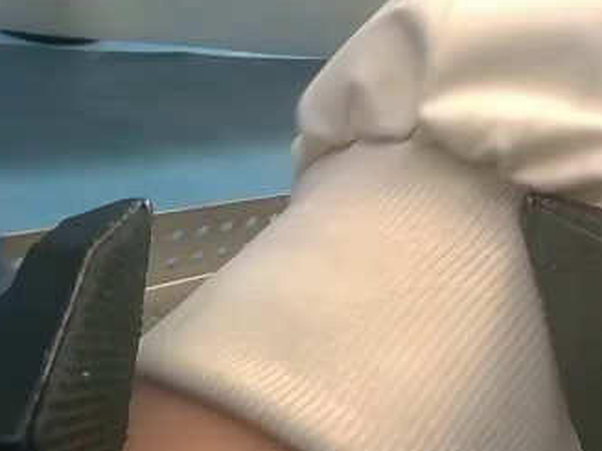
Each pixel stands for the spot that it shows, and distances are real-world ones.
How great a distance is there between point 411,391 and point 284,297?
21mm

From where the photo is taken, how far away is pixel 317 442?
8.3 cm

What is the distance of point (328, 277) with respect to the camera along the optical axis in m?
0.101

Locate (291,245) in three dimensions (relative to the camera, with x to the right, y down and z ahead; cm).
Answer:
(-0.2, 0.3, 11.0)

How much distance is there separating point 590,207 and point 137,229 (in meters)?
0.058

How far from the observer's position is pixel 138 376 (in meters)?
0.095

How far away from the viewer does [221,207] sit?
1.112ft

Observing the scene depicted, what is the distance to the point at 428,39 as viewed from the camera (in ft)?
0.357

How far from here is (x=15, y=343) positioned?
0.066 meters

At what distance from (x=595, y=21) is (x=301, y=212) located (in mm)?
52

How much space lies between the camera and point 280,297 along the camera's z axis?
3.92 inches

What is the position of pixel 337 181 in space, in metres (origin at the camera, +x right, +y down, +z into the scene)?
(0.006, -0.007, 0.118)

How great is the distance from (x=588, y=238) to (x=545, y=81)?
2.7cm

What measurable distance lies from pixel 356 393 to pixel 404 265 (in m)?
0.020

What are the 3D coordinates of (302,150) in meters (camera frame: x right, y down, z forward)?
(0.000, -0.014, 0.136)

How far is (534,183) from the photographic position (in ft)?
0.335

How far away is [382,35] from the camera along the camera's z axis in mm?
119

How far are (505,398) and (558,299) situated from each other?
0.57 inches
